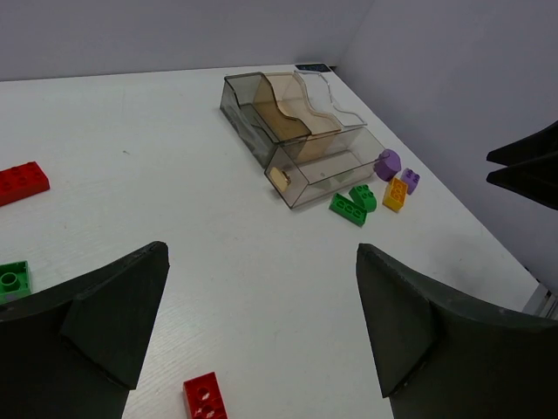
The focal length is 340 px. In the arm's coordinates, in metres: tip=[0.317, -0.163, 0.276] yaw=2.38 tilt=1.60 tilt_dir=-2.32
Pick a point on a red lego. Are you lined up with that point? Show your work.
Red lego: pixel (23, 181)
Where the gripper would land if it went straight down: (171, 392)
Offset right in the picture ≈ -0.210 m
Offset up in the picture ≈ 0.193 m
Picture right, in the arm's axes = (cos(yaw), sin(yaw)) = (cos(2.38), sin(2.38)) = (-0.724, 0.690)
Picture up, in the arm's axes = (-sin(yaw), cos(yaw)) = (-0.690, -0.724)
Move = offset right · picture right + offset up · picture up = -0.210 · (-0.724, 0.690) + 0.193 · (-0.690, -0.724) = (0.019, -0.285) m
Target = tip + move = (0.317, -0.163) + (0.019, -0.285) = (0.336, -0.448) m
Distance to move = √(0.019² + (-0.285)²) = 0.286 m
Lined up (within 0.02 m)? 0.286 ≥ 0.02, so no
